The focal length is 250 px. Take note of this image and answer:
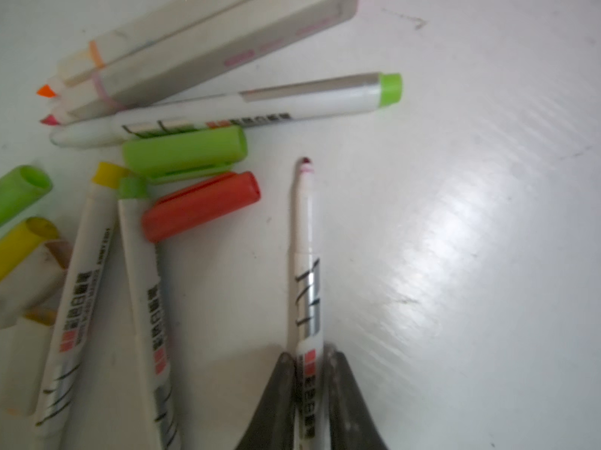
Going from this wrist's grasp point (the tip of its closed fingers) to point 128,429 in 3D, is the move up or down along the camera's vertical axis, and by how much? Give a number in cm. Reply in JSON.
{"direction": "down", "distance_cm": 3.0}

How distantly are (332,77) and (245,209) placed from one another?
0.056 meters

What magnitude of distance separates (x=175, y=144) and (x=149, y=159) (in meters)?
0.011

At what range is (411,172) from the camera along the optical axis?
90 millimetres

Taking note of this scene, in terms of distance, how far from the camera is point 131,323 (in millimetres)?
107

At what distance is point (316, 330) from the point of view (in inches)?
3.59

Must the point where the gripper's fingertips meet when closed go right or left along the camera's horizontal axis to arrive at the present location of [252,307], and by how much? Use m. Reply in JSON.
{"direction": "left", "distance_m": 0.023}

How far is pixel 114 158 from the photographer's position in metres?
0.105

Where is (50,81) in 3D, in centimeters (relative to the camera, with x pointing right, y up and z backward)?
(-9.1, 4.9, -9.6)

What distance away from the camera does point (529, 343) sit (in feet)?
0.288

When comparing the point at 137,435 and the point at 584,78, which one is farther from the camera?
the point at 137,435

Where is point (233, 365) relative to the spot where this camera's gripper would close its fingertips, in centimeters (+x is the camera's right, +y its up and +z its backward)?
(-3.1, -0.2, -0.9)

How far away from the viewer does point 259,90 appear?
88mm

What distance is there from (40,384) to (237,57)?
0.143 meters

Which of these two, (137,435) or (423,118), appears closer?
(423,118)

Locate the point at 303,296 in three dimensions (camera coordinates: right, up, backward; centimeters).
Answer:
(0.1, -2.5, -9.3)

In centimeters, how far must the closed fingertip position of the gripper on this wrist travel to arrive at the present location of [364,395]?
2.4

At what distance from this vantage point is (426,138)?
0.088 meters

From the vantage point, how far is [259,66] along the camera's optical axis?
0.313 feet

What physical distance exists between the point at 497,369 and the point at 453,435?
0.097 ft

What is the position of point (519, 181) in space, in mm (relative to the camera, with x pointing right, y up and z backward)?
(78, 14, -85)

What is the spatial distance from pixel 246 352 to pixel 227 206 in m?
0.055

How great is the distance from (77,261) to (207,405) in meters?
0.073

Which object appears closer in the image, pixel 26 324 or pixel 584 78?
pixel 584 78

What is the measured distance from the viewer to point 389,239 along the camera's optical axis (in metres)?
0.092
